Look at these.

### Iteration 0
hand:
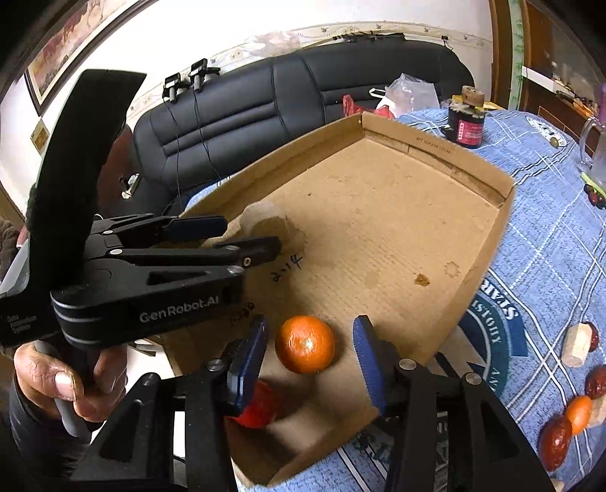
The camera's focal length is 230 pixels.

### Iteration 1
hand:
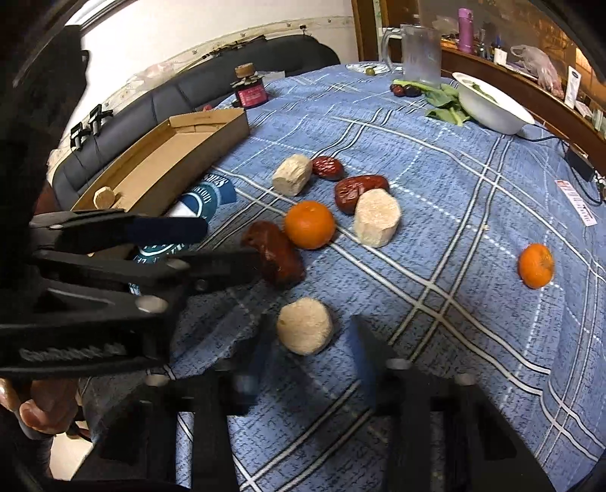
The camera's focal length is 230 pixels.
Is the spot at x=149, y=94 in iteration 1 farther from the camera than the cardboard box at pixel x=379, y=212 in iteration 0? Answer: Yes
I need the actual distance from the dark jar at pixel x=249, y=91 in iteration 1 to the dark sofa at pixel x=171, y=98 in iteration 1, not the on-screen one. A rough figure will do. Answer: 877 mm
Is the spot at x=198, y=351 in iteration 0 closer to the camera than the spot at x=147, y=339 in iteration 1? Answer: No
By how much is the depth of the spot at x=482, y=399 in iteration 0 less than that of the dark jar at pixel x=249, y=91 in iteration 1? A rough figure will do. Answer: 278 mm
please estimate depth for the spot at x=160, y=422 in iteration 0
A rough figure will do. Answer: 49 mm
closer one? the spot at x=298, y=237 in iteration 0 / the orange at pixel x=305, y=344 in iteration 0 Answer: The orange at pixel x=305, y=344 in iteration 0
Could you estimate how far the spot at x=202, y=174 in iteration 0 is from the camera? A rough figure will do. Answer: 985 mm
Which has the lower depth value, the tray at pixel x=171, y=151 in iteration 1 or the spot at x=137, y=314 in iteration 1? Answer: The spot at x=137, y=314 in iteration 1
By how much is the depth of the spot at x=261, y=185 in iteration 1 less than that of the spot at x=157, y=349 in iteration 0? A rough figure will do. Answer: 709 mm
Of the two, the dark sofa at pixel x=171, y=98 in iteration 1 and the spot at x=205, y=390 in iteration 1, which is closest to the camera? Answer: The spot at x=205, y=390 in iteration 1
